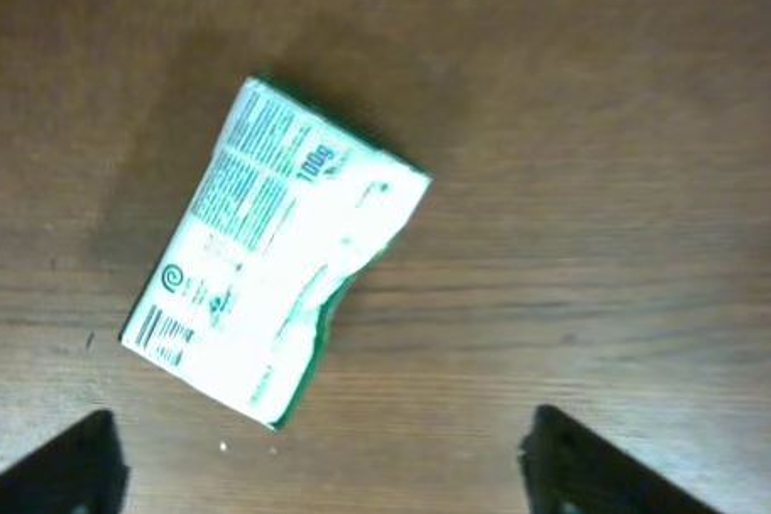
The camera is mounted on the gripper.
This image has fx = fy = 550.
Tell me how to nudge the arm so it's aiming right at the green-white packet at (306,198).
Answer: left by 0.5 centimetres, then up by 2.0 centimetres
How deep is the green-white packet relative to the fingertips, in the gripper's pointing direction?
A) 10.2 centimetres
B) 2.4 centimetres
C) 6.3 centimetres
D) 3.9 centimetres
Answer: C)
